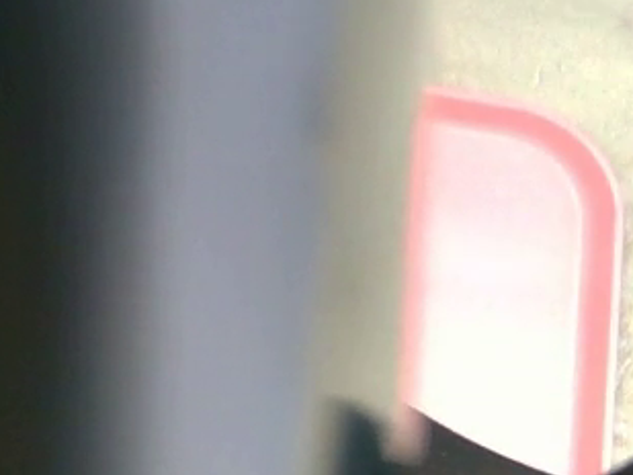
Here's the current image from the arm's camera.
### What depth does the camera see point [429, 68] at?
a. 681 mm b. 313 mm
b

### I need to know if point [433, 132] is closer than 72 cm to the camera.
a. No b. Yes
b

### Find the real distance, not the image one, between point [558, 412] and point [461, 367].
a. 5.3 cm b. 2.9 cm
b

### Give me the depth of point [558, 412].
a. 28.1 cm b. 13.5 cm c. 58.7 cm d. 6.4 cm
a

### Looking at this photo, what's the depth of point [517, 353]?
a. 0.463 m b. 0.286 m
b

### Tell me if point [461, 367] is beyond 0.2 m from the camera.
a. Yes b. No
a

